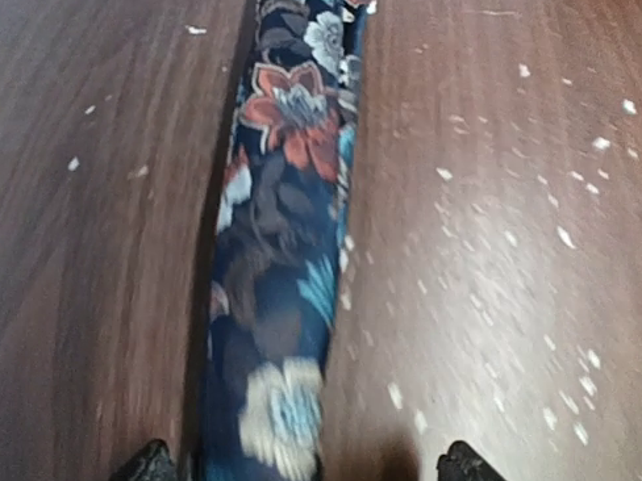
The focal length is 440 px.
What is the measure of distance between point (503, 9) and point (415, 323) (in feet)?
0.463

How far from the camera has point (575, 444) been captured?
0.357 feet

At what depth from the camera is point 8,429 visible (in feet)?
0.327

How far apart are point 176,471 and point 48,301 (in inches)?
2.43

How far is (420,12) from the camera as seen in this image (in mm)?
158

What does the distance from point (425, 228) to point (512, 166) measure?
1.58 inches

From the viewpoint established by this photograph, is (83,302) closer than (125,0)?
Yes

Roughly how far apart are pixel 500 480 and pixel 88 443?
4.05 inches

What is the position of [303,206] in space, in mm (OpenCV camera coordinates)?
(-4, -8, 108)

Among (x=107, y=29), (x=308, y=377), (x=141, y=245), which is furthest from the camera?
(x=107, y=29)

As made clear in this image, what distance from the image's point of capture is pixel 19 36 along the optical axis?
5.76 inches

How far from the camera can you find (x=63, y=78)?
5.47 inches

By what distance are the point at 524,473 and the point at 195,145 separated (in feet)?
0.457

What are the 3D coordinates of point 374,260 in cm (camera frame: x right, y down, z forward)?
(1.5, 0.6, 12.3)

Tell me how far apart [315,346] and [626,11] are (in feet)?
0.767

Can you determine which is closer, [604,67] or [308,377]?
[308,377]

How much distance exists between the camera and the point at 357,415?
0.110m

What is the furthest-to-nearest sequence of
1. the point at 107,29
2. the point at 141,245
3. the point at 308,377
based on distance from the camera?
1. the point at 107,29
2. the point at 141,245
3. the point at 308,377

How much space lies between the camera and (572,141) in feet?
0.468

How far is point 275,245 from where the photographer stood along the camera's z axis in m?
0.104

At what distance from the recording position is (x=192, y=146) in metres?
0.132

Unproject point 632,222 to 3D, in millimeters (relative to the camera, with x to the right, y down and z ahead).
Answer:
(113, -6, 134)
